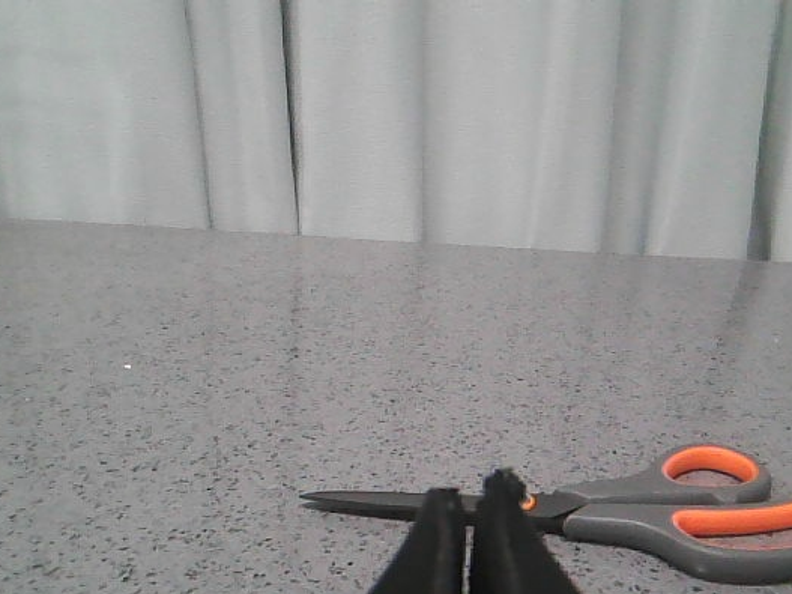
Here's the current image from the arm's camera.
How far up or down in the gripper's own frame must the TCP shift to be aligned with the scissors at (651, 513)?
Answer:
Move the gripper 8.8 cm down.
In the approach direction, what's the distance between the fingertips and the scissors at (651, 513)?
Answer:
Approximately 13.6 cm.
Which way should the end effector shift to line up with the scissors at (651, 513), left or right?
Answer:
I'd say right.
